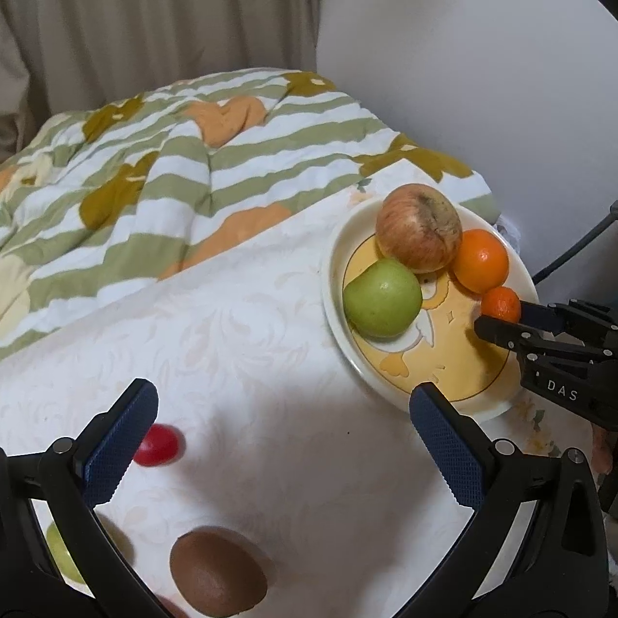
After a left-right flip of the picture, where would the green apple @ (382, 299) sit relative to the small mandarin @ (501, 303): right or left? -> Right.
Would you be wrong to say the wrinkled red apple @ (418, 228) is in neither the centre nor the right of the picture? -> Yes.
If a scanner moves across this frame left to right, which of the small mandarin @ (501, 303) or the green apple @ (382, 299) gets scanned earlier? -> The green apple.
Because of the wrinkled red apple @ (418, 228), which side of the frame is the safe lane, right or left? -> Left.
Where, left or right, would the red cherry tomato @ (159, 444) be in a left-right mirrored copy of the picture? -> Right.
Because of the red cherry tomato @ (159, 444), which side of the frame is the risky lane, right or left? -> Left.
